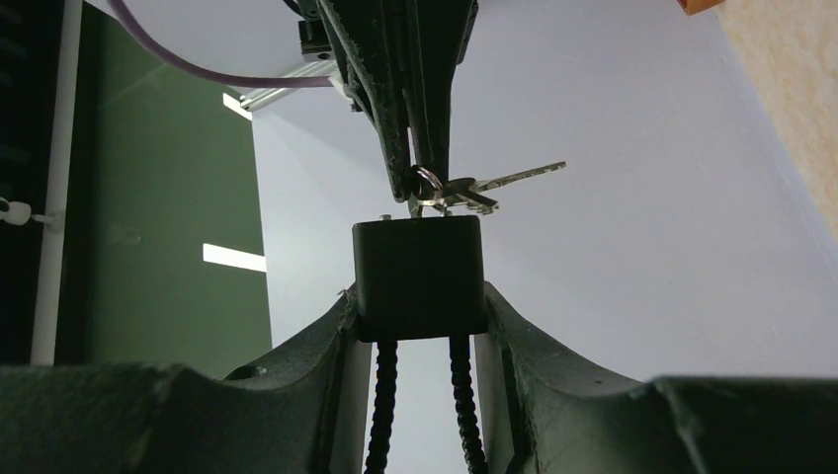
How wide is the black padlock, for grasping purposes in millimetres?
Answer: The estimated width of the black padlock is 32 mm.
depth from camera for the black padlock
Give it in millimetres.
Answer: The distance between the lens and the black padlock is 106 mm.
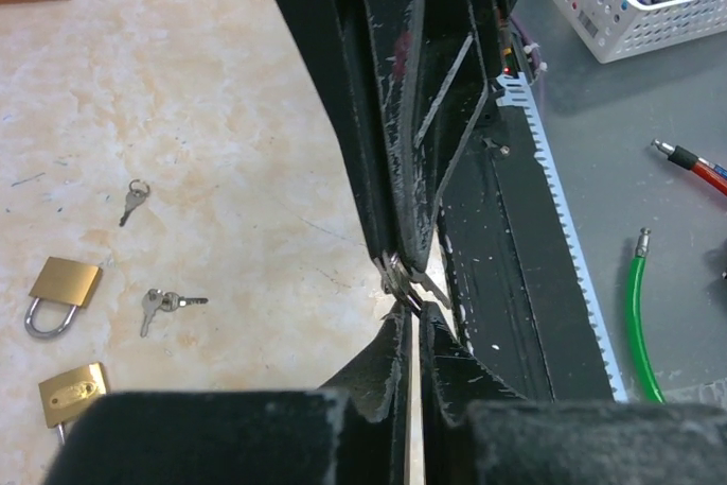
How wide is the brass padlock located at 67,278, for grasping purposes in millimetres?
Answer: The estimated width of the brass padlock located at 67,278 is 35 mm.
depth from camera for the brass padlock located at 67,278
Give it in millimetres.
Answer: The distance between the lens and the brass padlock located at 67,278 is 330 mm.
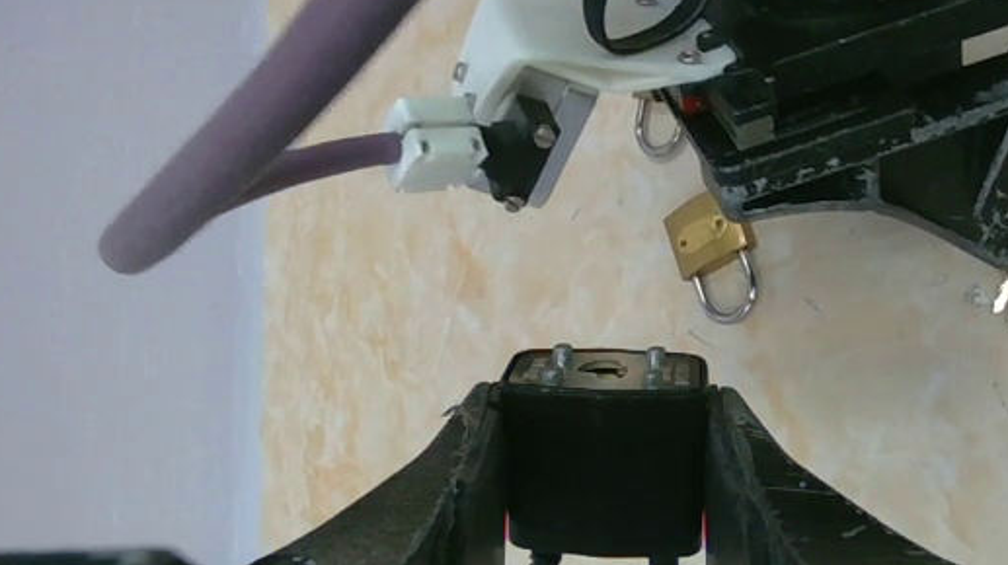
depth from camera for the brass padlock
Give it in millimetres.
Answer: The distance between the lens and the brass padlock is 364 mm.
